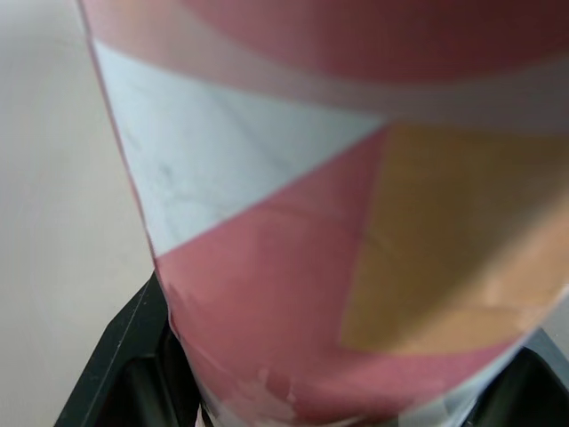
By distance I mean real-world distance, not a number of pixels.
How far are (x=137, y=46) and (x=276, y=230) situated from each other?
0.048 metres

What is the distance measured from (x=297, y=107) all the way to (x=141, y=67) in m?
0.033

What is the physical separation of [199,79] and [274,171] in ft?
0.076

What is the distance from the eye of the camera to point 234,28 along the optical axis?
2.61 inches

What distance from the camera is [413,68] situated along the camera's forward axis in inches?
2.68

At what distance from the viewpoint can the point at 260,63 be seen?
6.6 centimetres

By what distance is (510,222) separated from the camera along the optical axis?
0.231 feet

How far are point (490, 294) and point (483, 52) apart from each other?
0.047 metres

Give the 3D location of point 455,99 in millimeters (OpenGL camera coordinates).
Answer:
(34, 23, -69)

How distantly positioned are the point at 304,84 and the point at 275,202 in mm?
23

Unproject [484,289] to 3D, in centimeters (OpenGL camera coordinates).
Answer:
(3.6, -1.4, -6.3)

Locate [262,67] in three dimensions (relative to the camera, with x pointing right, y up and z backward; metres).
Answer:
(-0.004, 0.028, -0.066)

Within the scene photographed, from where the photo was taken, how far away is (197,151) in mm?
66

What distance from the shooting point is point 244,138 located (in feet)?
0.212

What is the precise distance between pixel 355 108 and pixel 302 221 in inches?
0.93

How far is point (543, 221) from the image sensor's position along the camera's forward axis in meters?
0.077

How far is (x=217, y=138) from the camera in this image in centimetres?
6.5

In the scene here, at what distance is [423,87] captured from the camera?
68mm
